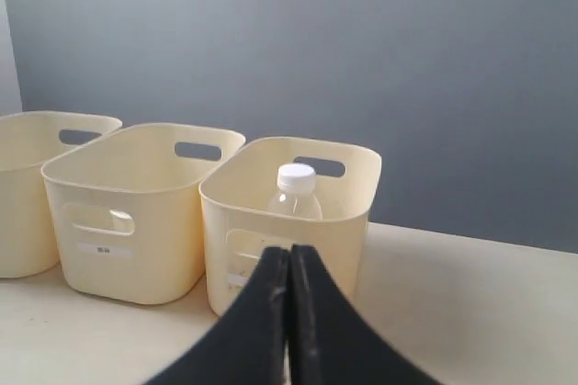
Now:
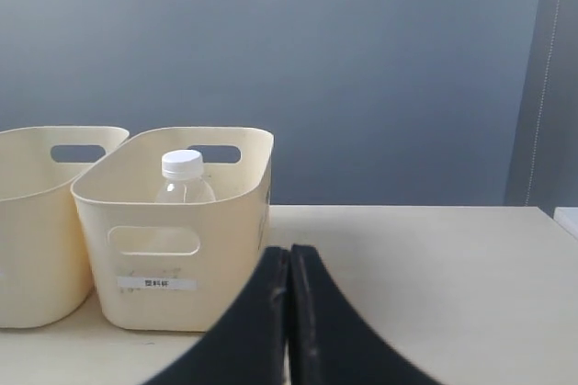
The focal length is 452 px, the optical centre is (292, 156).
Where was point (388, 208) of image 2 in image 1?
[491, 244]
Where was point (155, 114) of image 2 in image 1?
[265, 118]
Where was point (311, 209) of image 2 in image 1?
[408, 232]
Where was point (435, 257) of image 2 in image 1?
[540, 307]
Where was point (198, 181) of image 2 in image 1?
[308, 195]
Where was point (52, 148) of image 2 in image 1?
[176, 144]
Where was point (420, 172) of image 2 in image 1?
[529, 208]
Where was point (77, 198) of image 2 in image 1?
[204, 199]
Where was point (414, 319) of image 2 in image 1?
[512, 369]
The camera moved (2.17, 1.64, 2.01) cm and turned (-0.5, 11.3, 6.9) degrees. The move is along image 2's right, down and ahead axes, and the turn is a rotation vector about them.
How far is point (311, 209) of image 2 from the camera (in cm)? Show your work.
Match in image 1: (408, 232)
Lens distortion: small
With the camera's turn undone = (408, 232) rotated by (0.5, -11.3, -6.9) degrees = (324, 217)
Disparity in x = 324 - 311 = 13 px
Pixels from centre = 324 - 292 = 32 px
Depth = (focal length × move right - pixels from centre × move ahead) / disparity = (452 × 2.17 - 32 × 2.01) / 13 = (980.84 - 64.32) / 13 = 916.52 / 13 = 70.5 cm
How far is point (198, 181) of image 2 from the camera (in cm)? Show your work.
Match in image 1: (308, 195)
Lens distortion: small
With the camera's turn undone = (308, 195) rotated by (0.5, -11.3, -6.9) degrees = (223, 195)
Disparity in x = 223 - 198 = 25 px
Pixels from centre = 223 - 292 = -69 px
Depth = (focal length × move right - pixels from centre × move ahead) / disparity = (452 × 2.17 - (-69) × 2.01) / 25 = (980.84 - (-138.69)) / 25 = 1119.53 / 25 = 44.8 cm
